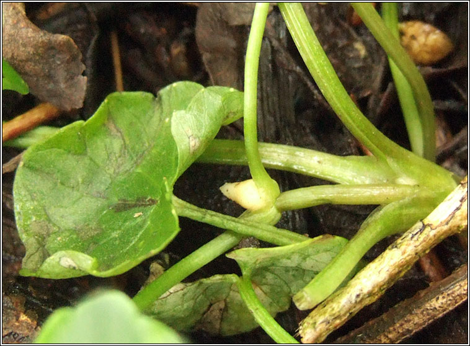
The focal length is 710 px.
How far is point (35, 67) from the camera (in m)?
0.083
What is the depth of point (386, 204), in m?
0.078
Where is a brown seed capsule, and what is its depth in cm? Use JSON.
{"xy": [425, 42], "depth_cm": 9.5}
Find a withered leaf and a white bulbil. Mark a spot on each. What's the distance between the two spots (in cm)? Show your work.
Withered leaf: at (43, 59), depth ≈ 8.3 cm
White bulbil: at (244, 194), depth ≈ 7.8 cm
Difference in the image plane ≈ 2.8 cm
Depth difference = 8.3 - 7.8 = 0.5 cm
Straight-line distance = √(difference in the image plane² + depth difference²) = √(2.8² + 0.5²) = 2.8 cm
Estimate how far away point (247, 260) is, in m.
0.071
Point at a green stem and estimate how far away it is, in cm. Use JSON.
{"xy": [303, 162], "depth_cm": 8.0}
